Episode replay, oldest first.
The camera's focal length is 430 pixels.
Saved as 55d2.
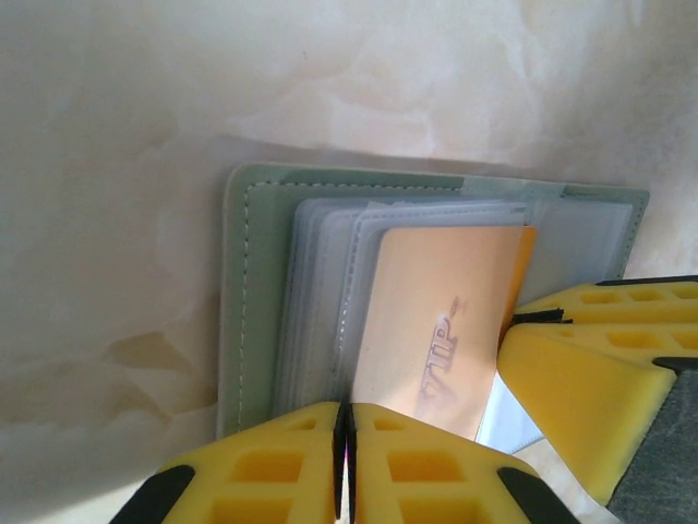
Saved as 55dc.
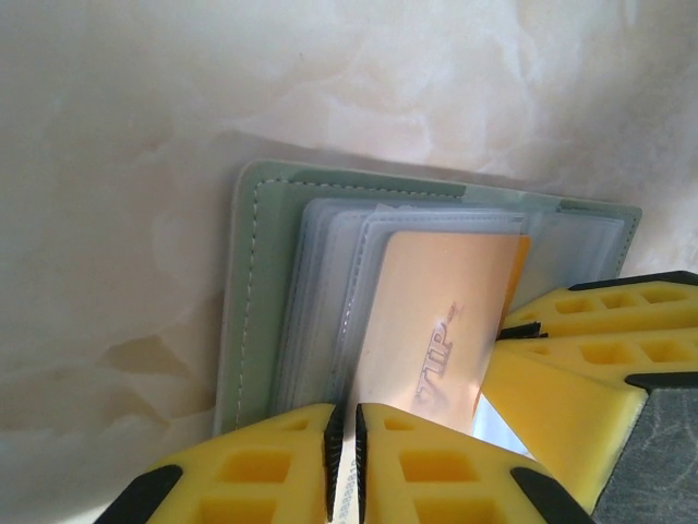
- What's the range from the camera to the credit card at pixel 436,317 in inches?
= 4.1
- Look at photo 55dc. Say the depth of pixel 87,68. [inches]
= 2.3
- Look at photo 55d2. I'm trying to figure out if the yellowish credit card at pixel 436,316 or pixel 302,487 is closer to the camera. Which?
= pixel 302,487
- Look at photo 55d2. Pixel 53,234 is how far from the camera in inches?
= 2.5
